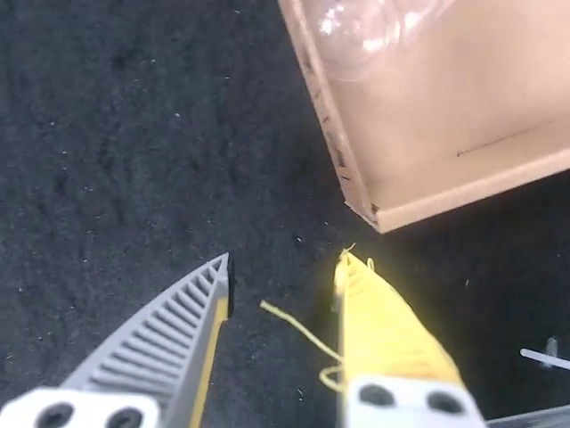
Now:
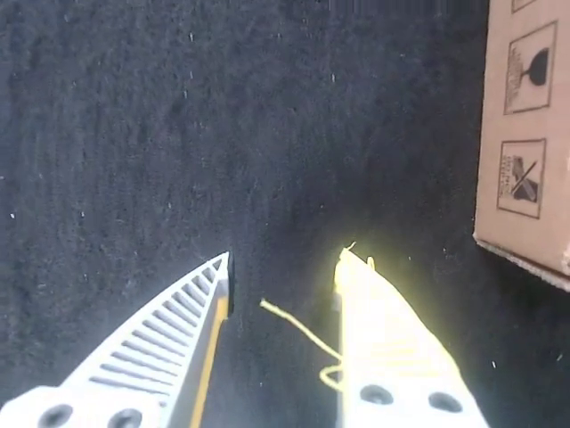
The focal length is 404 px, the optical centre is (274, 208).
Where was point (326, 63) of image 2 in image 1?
[170, 106]
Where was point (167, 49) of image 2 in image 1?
[41, 138]
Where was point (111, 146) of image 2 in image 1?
[24, 229]
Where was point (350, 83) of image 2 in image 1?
[195, 115]
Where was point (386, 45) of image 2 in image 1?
[212, 74]
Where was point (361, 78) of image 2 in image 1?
[202, 108]
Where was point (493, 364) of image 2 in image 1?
hidden
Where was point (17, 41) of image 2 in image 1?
out of view
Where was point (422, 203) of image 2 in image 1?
[291, 192]
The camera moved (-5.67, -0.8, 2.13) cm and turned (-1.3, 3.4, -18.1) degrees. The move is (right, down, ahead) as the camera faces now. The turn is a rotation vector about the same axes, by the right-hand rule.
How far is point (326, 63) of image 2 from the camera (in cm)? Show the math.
In image 1: (170, 106)
Lens distortion: small
With the camera's turn undone = (170, 106) rotated by (1.3, -3.4, 18.1) degrees = (183, 63)
Disparity in x = 183 - 326 = -143 px
Pixels from centre = 183 - 274 = -91 px
Depth = (focal length × move right - pixels from centre × move ahead) / disparity = (404 × (-5.67) - (-91) × 2.13) / (-143) = (-2290.68 - (-193.83)) / (-143) = -2096.85 / (-143) = 14.7 cm
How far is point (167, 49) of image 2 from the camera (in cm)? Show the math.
In image 1: (41, 138)
Lens distortion: small
With the camera's turn undone = (41, 138) rotated by (1.3, -3.4, 18.1) degrees = (43, 50)
Disparity in x = 43 - 167 = -124 px
Pixels from centre = 43 - 274 = -231 px
Depth = (focal length × move right - pixels from centre × move ahead) / disparity = (404 × (-5.67) - (-231) × 2.13) / (-124) = (-2290.68 - (-492.03)) / (-124) = -1798.65 / (-124) = 14.5 cm
